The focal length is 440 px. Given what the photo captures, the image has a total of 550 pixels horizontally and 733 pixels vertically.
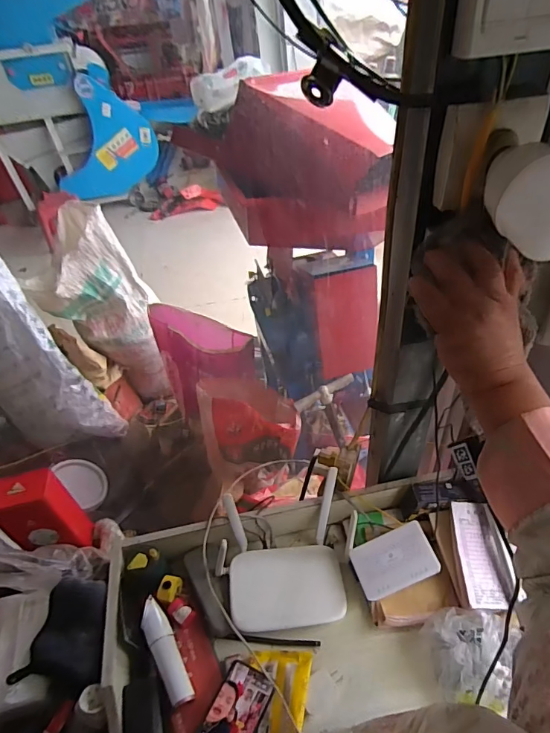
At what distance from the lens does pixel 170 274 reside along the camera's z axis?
2777 millimetres

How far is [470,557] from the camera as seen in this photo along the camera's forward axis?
646mm

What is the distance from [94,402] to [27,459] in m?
0.289

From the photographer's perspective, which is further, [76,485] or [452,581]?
[76,485]

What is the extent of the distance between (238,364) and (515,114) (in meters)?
1.150

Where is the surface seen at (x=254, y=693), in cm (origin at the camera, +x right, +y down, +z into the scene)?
(-2.9, 48.3, 58.2)

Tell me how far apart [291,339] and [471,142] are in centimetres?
94.0

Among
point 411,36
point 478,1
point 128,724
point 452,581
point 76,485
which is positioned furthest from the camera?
point 76,485

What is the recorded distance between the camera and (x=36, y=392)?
1.528 m

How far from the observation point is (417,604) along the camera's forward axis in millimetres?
645

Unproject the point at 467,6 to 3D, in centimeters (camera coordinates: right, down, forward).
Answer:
(14.2, -25.2, 35.9)

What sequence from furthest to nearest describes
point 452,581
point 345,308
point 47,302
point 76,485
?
point 47,302 > point 76,485 > point 345,308 > point 452,581

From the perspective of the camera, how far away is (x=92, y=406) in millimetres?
1617

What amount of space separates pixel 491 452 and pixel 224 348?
1176mm

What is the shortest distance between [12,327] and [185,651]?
3.975 ft

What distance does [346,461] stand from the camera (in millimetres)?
762

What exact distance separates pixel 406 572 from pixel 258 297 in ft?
3.061

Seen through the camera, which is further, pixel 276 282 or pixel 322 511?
pixel 276 282

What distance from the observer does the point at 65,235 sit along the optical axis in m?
1.796

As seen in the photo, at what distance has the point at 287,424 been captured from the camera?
1.265 m

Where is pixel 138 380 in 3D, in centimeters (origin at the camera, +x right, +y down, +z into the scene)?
(-54.9, 8.7, 191.4)

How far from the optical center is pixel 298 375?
4.314 feet

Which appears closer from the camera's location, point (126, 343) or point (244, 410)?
point (244, 410)
